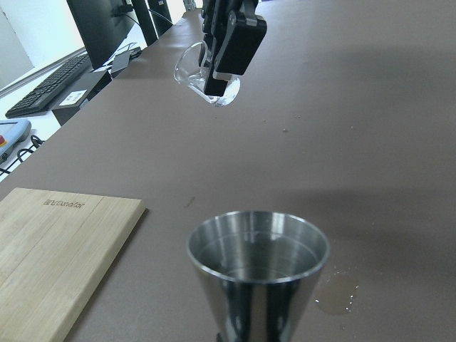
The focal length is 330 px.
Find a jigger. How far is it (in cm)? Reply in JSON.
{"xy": [258, 260], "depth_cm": 13.7}
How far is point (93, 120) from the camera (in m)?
0.698
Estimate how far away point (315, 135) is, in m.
0.523
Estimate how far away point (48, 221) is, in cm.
45.2
